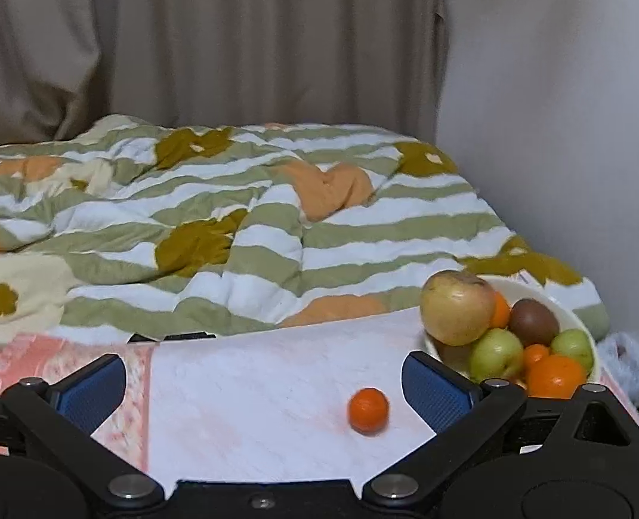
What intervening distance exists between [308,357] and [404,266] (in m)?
0.422

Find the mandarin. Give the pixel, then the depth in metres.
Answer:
[368, 410], 0.352 metres

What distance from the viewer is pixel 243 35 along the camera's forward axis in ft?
4.206

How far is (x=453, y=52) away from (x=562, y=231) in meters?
0.688

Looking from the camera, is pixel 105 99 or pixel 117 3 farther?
pixel 105 99

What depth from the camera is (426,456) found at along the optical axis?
73 mm

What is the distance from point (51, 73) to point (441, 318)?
123.7cm

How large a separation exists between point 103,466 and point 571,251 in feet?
3.720

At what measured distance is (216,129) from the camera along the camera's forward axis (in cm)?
132.4

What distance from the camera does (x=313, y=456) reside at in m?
0.340

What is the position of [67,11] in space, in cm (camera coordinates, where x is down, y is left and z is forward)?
(-70.8, 68.8, 96.4)

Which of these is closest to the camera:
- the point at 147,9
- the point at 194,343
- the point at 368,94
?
the point at 194,343

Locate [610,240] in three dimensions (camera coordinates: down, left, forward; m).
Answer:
(-0.042, -0.662, 0.852)

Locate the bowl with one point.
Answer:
(570, 319)

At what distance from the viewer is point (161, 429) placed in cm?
34.2

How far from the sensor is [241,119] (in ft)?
4.822

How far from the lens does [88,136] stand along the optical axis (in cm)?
116.5

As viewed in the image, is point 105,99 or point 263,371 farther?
point 105,99

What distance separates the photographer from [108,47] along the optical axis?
114.4cm
